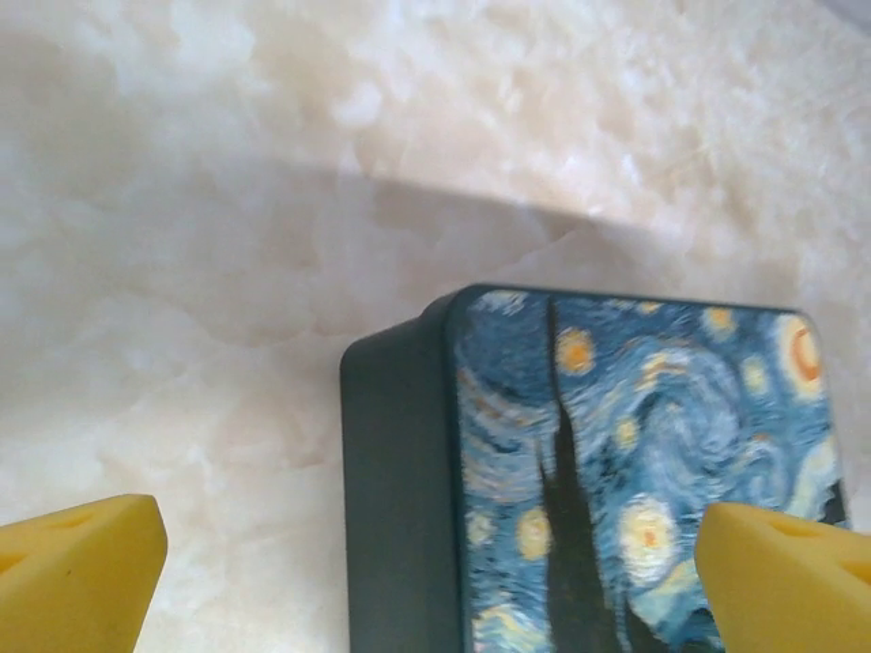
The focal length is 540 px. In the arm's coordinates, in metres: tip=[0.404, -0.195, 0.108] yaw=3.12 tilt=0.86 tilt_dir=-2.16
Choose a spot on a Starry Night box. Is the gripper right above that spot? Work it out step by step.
Starry Night box: at (640, 464)
Where the gripper would land: (279, 495)
Offset right in the image ≈ 0.075 m
Offset up in the image ≈ 0.011 m
Image right, in the arm's axes = (cos(yaw), sin(yaw)) = (cos(3.12), sin(3.12)) = (-1.000, 0.022)
Image up, in the arm's axes = (-sin(yaw), cos(yaw)) = (-0.022, -1.000)
Move = offset right × image right + offset up × image up = 0.075 × (-1.000, 0.022) + 0.011 × (-0.022, -1.000) = (-0.075, -0.009) m
Goal = tip + move = (0.404, -0.195) + (-0.075, -0.009) = (0.329, -0.204) m
Length of the move = √((-0.075)² + (-0.009)²) = 0.076 m
Lined up (within 0.02 m)? 0.076 ≥ 0.02, so no
